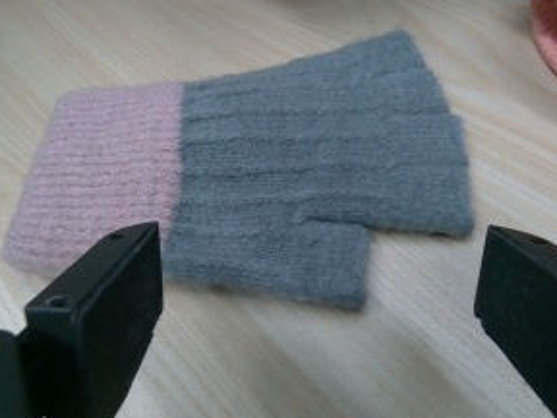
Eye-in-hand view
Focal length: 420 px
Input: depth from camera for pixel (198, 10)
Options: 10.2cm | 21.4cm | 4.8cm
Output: 21.4cm
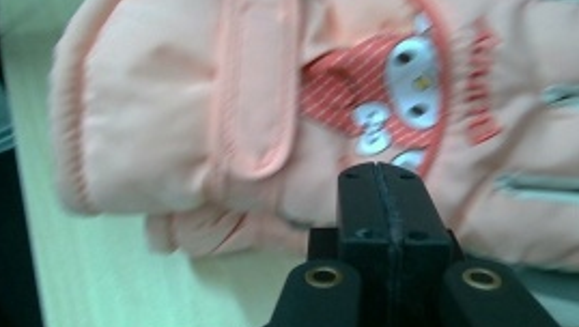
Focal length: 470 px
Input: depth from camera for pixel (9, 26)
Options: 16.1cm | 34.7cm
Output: 34.7cm
